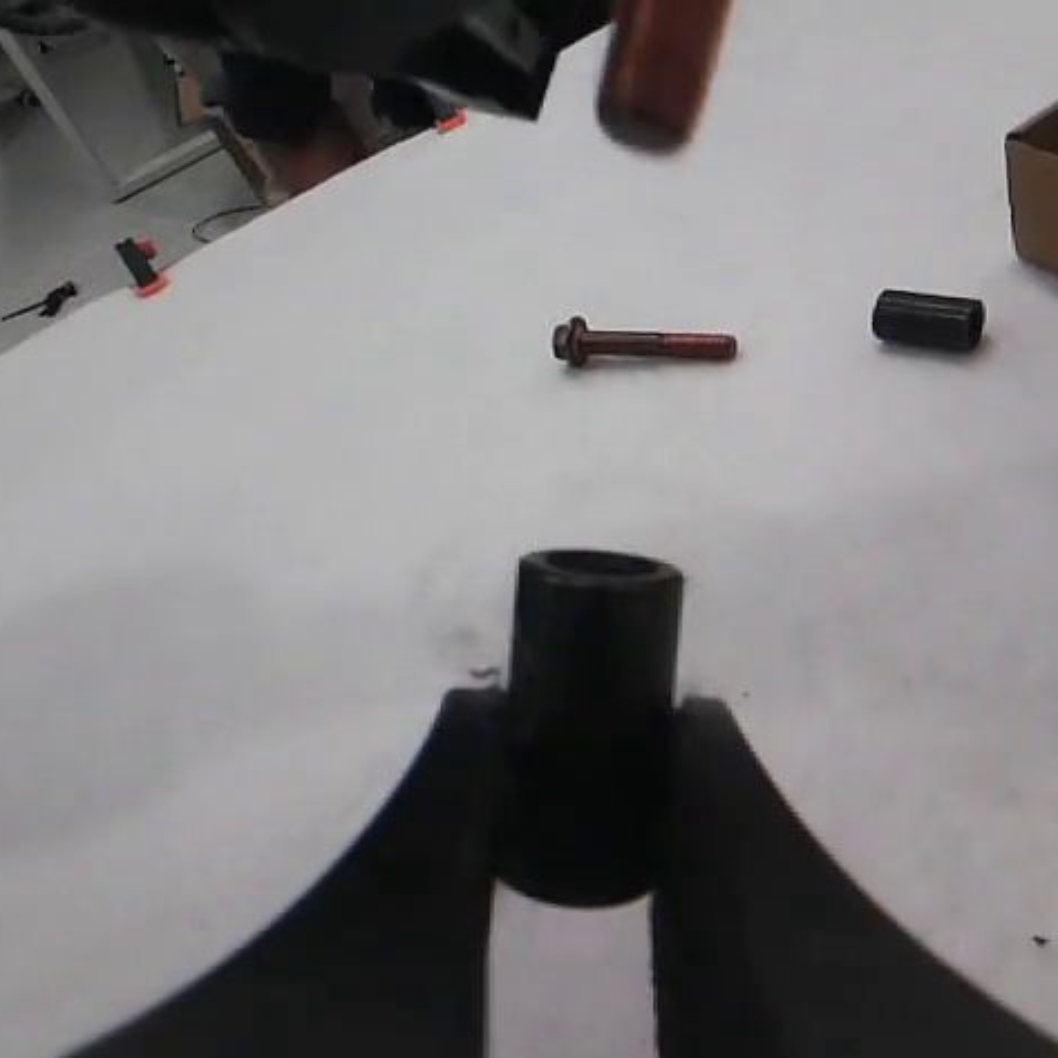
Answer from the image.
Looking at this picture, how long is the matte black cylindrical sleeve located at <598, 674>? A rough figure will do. 4 centimetres
